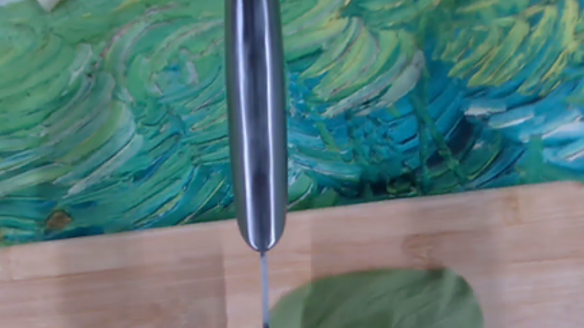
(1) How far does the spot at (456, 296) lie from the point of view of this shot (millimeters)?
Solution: roughly 234mm
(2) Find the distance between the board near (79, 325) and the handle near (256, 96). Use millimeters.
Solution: roughly 161mm
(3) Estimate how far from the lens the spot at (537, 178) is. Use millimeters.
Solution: roughly 254mm
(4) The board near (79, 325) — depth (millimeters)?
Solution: roughly 230mm
